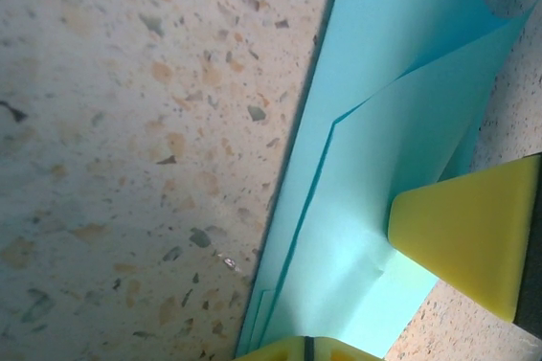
Q: How far forward along the gripper's axis does the paper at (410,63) sit relative to the gripper's fingertips?
A: around 1.7 inches
Q: Which way and how far, horizontally and vertically, to line the fingers up with the paper?
A: right by 1.1 inches and up by 2.5 inches
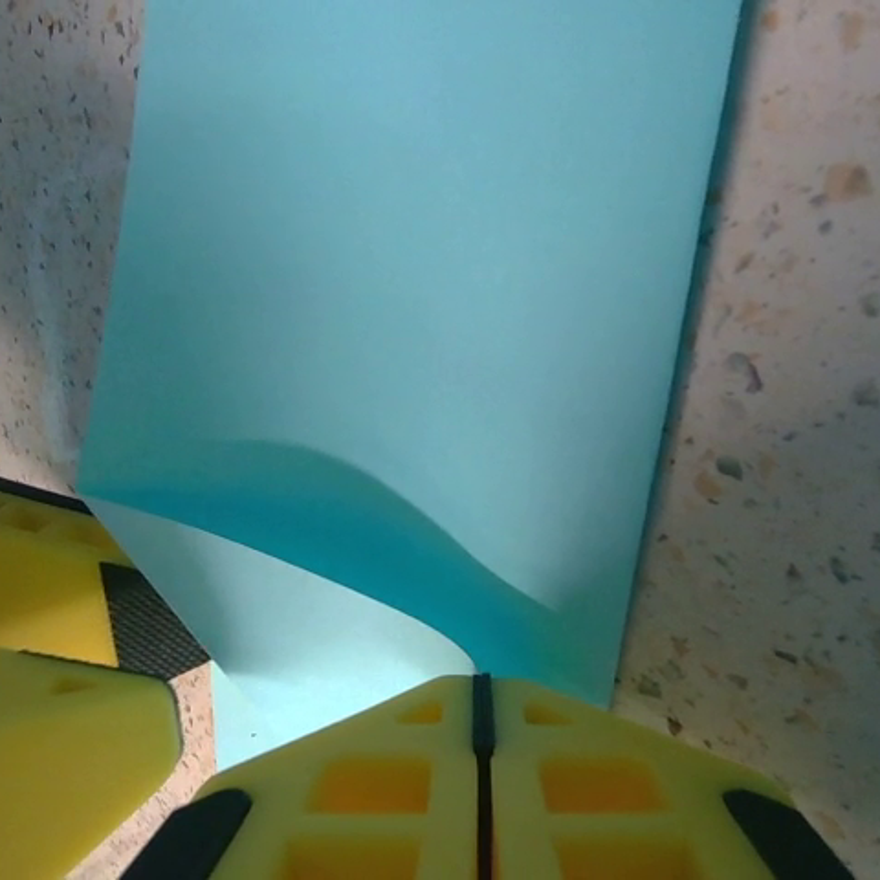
Q: How far forward along the gripper's axis does the paper at (411,219) sit relative to the gripper's fingertips?
A: around 1.2 inches
Q: Which way and how far, horizontally and vertically, to line the fingers up with the paper at (411,219)?
A: left by 0.4 inches and up by 2.3 inches
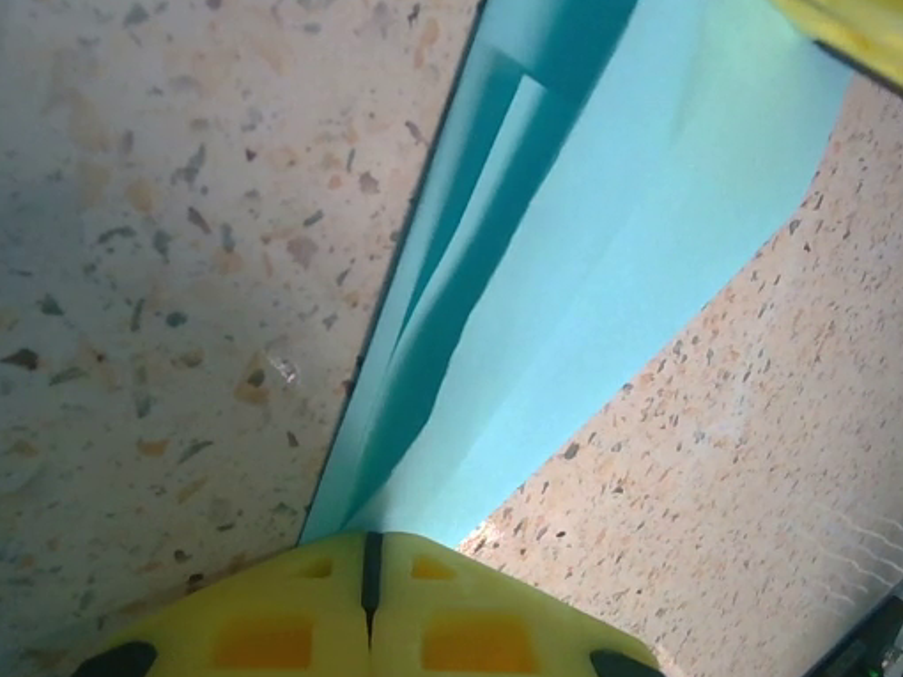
Q: How far forward along the gripper's axis does the paper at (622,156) sit relative to the gripper's fingertips?
A: around 1.1 inches
Q: Which way and how far, horizontally and vertically, to line the fingers up with the paper?
A: right by 1.4 inches and up by 1.9 inches
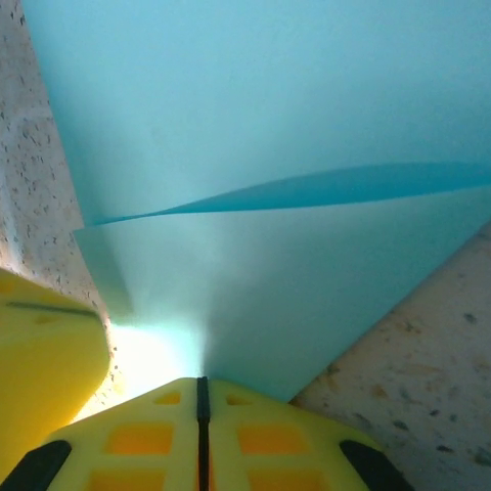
Q: Which way and how far, horizontally and vertically, to line the fingers up with the paper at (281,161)?
A: right by 0.5 inches and up by 2.2 inches
